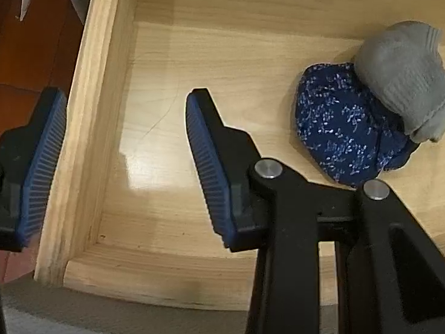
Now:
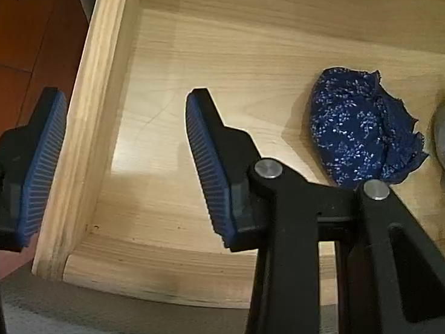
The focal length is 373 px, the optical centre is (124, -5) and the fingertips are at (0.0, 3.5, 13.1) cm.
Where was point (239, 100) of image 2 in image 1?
[237, 104]
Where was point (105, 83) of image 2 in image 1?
[99, 91]
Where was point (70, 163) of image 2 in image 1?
[69, 169]
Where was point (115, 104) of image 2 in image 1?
[115, 115]
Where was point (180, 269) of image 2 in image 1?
[182, 274]
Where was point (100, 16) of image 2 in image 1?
[90, 30]
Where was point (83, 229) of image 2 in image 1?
[85, 237]
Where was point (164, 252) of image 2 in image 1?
[167, 258]
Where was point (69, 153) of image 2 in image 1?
[66, 161]
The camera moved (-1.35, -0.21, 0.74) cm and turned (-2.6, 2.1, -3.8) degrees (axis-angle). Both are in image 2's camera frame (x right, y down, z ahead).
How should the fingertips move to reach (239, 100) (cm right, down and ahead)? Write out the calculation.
In image 1: (237, 104)
Lens distortion: large, but it has little effect on this depth
With the camera's turn undone = (237, 104) rotated by (2.6, -2.1, 3.8) degrees = (214, 91)
Parallax in x = 214 − 239 = -25 px
Pixels from centre = 214 − 124 = 90 px
Depth = (focal length × move right − pixels from centre × move ahead) / parallax = (373 × (-1.35) − 90 × 0.74) / (-25) = (-503.55 − 66.6) / (-25) = -570.15 / (-25) = 22.8 cm
Right of the camera ≈ 7.5 cm
Down from the camera ≈ 6.8 cm
Offset = (right, down, depth) − fingertips = (7.5, 6.8, 22.8) − (0.0, 3.5, 13.1) = (7.5, 3.3, 9.7) cm
Would closing now pinch that exact spot? no
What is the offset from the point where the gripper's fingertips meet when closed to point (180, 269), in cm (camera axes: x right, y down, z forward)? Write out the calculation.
In image 1: (182, 274)
Lens distortion: too large to triangulate
Depth ≈ 13.6 cm
Right of the camera ≈ 2.6 cm
Down from the camera ≈ 12.6 cm
Offset = (right, down, depth) − fingertips = (2.6, 12.6, 13.6) − (0.0, 3.5, 13.1) = (2.6, 9.1, 0.5) cm
Would closing now pinch that exact spot? no
